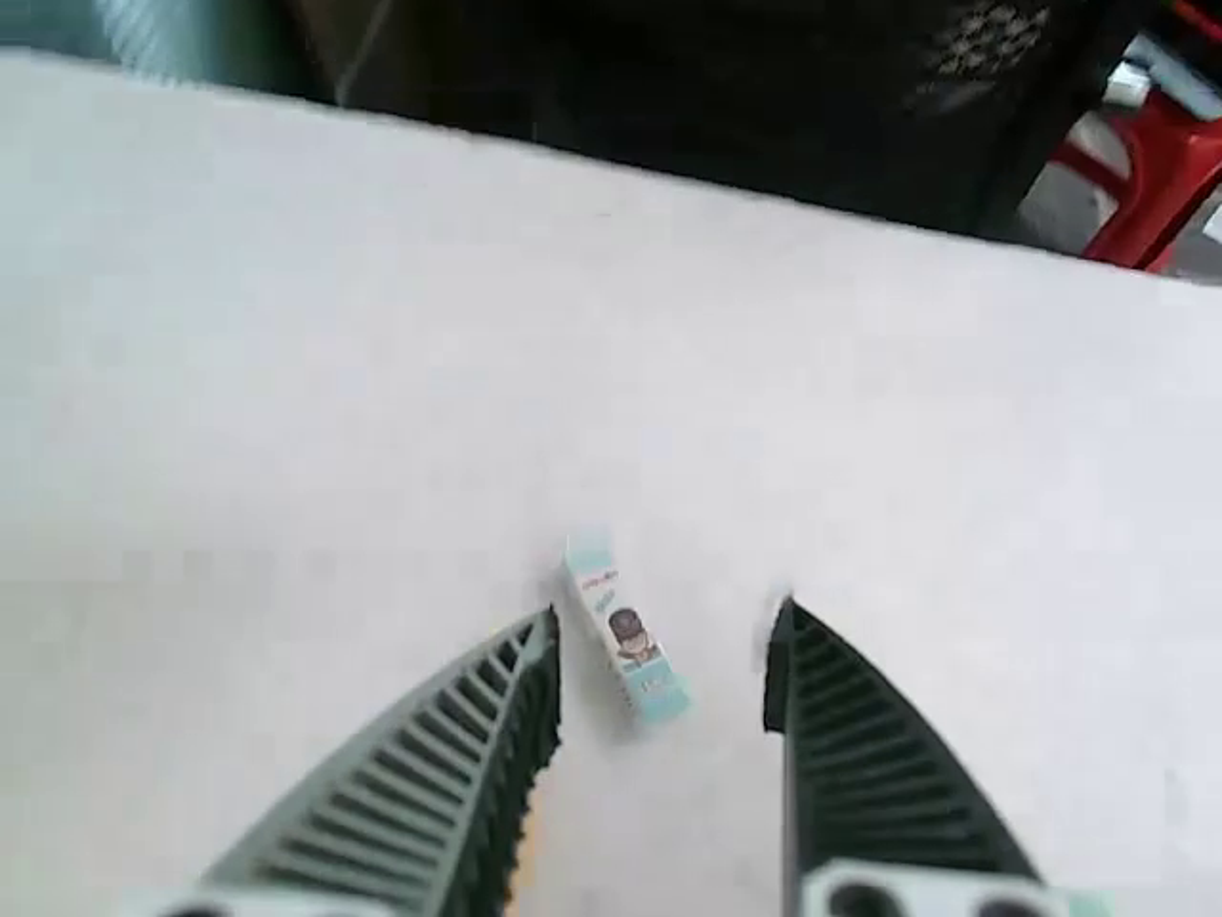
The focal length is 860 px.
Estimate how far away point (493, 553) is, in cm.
25.6
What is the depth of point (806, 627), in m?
0.127
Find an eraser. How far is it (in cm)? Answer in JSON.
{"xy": [634, 650], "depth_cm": 24.6}
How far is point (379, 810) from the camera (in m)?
0.092
